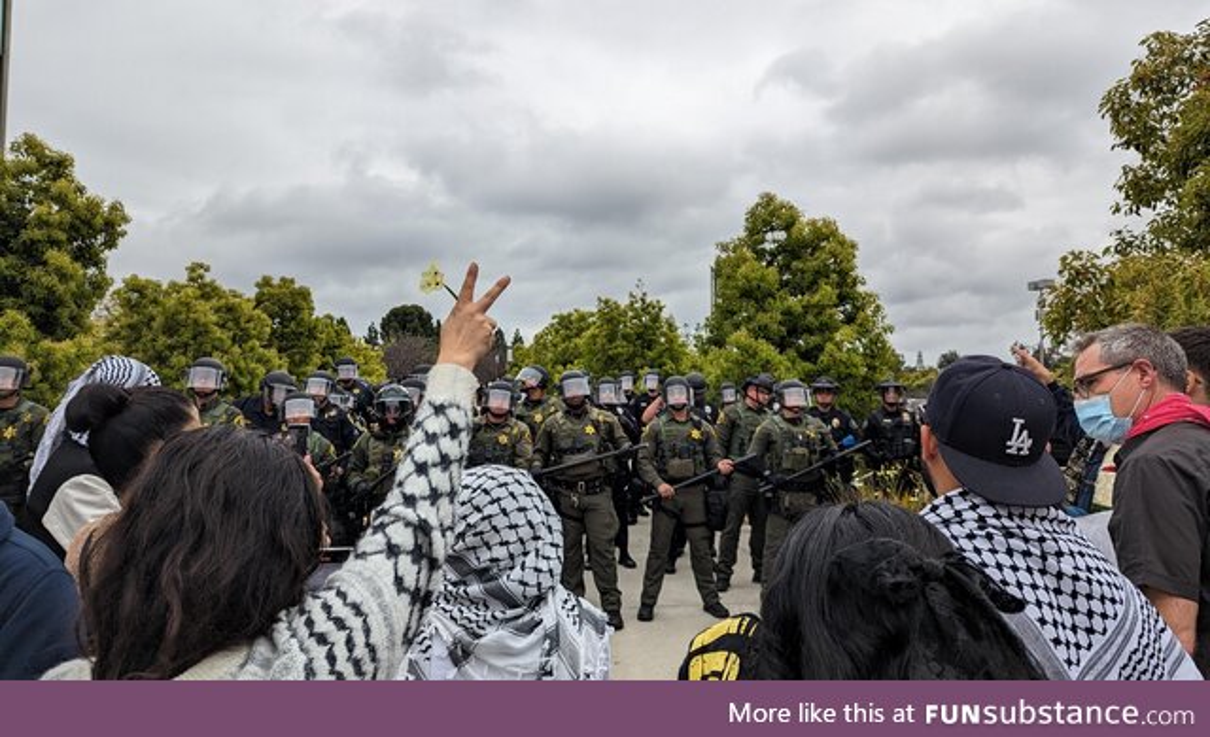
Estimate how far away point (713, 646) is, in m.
1.600
